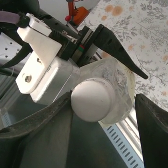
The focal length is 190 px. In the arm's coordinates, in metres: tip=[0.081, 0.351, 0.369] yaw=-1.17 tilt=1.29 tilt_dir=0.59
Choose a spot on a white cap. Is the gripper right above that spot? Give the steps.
White cap: pixel (90, 100)
Where the gripper would land: (104, 96)
Error right in the image ≈ 0.004 m
Error up in the image ≈ -0.007 m
Image right, in the arm's axes = (cos(yaw), sin(yaw)) = (cos(-1.17), sin(-1.17)) = (0.390, -0.921)
Image up, in the arm's axes = (-sin(yaw), cos(yaw)) = (0.921, 0.390)
Move = error right · image right + error up · image up = 0.004 · (0.390, -0.921) + (-0.007) · (0.921, 0.390) = (-0.005, -0.006) m
New position = tip + move = (0.081, 0.351) + (-0.005, -0.006) = (0.076, 0.345) m
Length of the move = √((-0.005)² + (-0.006)²) = 0.008 m
Lined up (within 0.02 m)? 0.008 < 0.02, so yes
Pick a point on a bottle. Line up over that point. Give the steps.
Bottle: pixel (117, 83)
Where the gripper would land: (104, 96)
Error right in the image ≈ 0.004 m
Error up in the image ≈ 0.015 m
Image right, in the arm's axes = (cos(yaw), sin(yaw)) = (cos(-1.17), sin(-1.17)) = (0.390, -0.921)
Image up, in the arm's axes = (-sin(yaw), cos(yaw)) = (0.921, 0.390)
Move = error right · image right + error up · image up = 0.004 · (0.390, -0.921) + 0.015 · (0.921, 0.390) = (0.015, 0.002) m
New position = tip + move = (0.081, 0.351) + (0.015, 0.002) = (0.096, 0.353) m
Length of the move = √(0.015² + 0.002²) = 0.015 m
Lined up before moving (within 0.02 m)? 0.015 < 0.02, so yes
